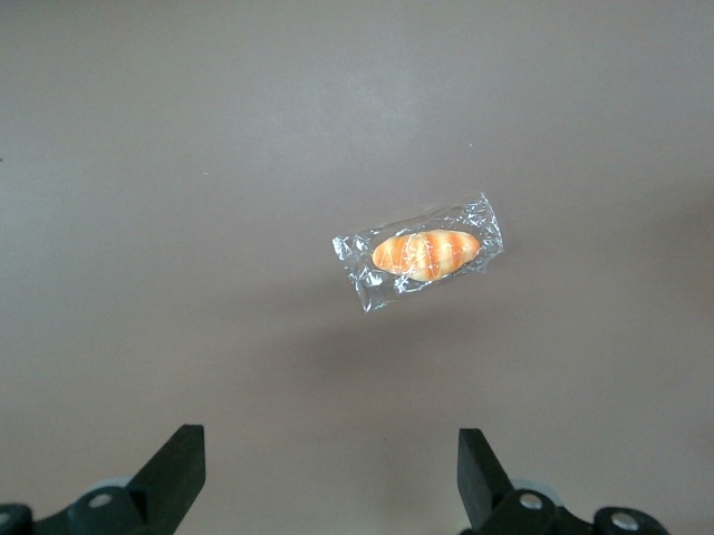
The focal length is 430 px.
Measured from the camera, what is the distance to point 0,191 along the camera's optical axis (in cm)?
55.9

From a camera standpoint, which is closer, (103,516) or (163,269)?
(103,516)

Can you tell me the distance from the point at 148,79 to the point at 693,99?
2.182 feet

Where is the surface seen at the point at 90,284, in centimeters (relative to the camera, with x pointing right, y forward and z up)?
(-36.5, 58.3, -1.5)

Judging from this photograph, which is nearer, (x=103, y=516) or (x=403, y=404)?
(x=103, y=516)

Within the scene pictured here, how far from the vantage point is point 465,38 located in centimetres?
51.4

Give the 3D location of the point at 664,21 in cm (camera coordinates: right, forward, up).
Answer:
(35.7, 50.6, 29.5)

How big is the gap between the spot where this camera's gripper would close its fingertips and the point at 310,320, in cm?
42.7

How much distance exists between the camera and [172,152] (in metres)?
0.55

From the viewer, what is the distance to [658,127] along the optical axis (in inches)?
20.89

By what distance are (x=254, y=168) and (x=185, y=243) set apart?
136 mm

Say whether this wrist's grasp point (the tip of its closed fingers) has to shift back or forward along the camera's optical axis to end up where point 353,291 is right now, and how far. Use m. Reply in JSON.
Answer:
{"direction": "forward", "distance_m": 0.413}

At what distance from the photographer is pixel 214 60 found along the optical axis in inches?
20.62

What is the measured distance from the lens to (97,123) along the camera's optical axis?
21.28 inches

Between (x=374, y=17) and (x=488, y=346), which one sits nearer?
(x=374, y=17)

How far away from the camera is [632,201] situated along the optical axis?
54.9cm

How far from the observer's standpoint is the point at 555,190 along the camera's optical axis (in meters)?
0.55

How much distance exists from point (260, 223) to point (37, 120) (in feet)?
1.00

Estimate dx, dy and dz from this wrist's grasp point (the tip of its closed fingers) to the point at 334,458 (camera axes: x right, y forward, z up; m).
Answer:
(-0.026, 0.464, -0.217)

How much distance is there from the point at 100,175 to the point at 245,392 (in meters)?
0.35

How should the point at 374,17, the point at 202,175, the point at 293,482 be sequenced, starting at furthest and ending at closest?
the point at 293,482
the point at 202,175
the point at 374,17

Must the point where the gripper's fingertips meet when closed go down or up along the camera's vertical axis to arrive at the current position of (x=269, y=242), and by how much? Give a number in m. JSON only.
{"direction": "up", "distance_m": 0.093}

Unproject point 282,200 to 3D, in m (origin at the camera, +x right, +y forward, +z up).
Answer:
(-0.099, 0.556, 0.094)

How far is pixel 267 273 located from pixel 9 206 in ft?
1.14

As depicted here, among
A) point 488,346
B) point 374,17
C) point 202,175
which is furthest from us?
point 488,346

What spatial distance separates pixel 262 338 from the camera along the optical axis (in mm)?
593

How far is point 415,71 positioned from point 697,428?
0.62m
